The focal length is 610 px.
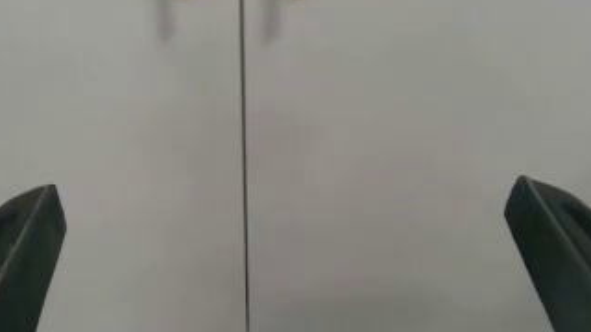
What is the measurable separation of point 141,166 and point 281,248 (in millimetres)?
169

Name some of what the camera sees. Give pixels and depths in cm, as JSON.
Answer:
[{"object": "double cabinet doors", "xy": [244, 93], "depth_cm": 49.6}]

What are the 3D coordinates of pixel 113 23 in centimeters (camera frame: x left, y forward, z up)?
(13.9, 45.2, 10.8)

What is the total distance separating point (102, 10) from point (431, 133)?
28.7 cm

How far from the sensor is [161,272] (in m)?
0.627

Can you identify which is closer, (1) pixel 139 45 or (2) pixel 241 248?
(1) pixel 139 45

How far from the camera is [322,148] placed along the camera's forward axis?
0.535 meters

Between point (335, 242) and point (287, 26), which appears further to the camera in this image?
point (335, 242)

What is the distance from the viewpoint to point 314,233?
601 mm

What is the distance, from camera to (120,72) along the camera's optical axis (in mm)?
477

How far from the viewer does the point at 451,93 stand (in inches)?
19.96

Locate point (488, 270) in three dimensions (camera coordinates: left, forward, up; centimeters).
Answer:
(-20.2, 64.2, -11.1)

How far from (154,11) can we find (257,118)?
0.400ft

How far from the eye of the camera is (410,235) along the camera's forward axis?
60.6 centimetres

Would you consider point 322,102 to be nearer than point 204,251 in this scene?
Yes

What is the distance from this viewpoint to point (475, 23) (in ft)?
1.541

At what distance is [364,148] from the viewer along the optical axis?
1.761ft

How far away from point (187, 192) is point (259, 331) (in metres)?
0.231
